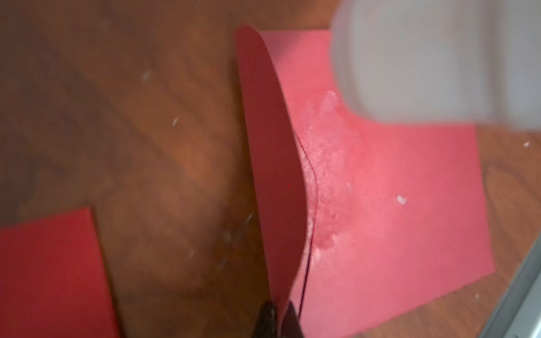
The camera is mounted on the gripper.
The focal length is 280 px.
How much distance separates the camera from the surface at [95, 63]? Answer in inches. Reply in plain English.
The distance between the lens and the surface at [95, 63] is 4 in.
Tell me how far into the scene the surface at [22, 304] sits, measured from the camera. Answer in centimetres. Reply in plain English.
The estimated depth of the surface at [22, 304] from the camera is 9 cm.
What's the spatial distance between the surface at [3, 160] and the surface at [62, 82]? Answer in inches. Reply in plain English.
Measured in 3D, the distance from the surface at [3, 160] to the surface at [62, 82] is 1 in.
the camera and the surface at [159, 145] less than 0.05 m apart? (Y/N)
N
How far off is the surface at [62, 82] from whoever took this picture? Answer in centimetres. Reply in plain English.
Along the camera's viewing axis, the surface at [62, 82] is 9 cm out.
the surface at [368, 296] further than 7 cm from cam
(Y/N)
Y
